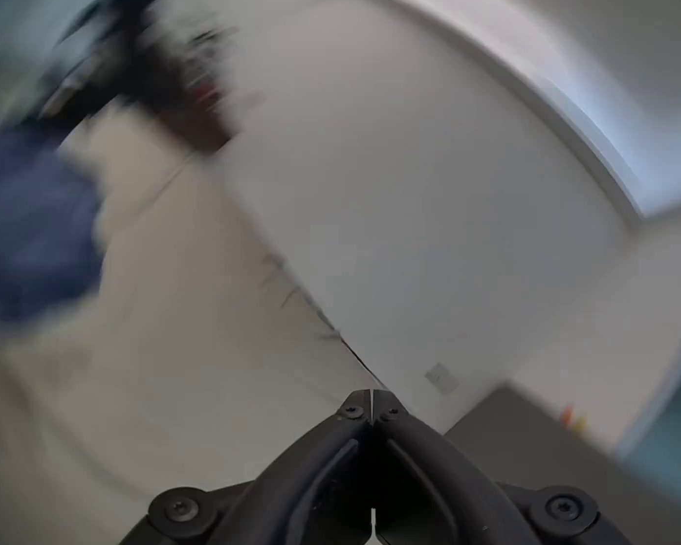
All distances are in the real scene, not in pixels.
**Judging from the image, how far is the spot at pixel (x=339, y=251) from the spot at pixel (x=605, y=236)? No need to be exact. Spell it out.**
one hundred sixty-eight centimetres

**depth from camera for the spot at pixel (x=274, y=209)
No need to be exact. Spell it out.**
one hundred sixty-four centimetres

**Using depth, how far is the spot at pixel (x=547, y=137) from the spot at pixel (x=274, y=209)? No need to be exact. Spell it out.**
one hundred eighty-five centimetres

